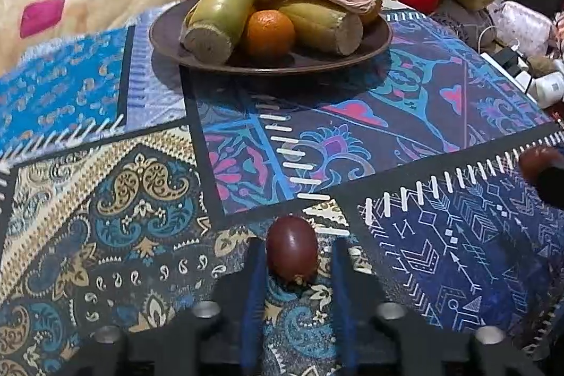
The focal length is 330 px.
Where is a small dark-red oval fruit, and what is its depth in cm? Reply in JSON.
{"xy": [291, 255], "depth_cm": 11.2}
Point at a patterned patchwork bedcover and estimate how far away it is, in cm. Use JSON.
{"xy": [97, 195], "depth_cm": 14.2}
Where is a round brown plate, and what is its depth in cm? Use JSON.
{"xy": [171, 49], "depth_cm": 20.7}
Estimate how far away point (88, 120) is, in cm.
17.8
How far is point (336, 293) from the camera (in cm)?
9.3
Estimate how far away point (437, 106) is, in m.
0.21
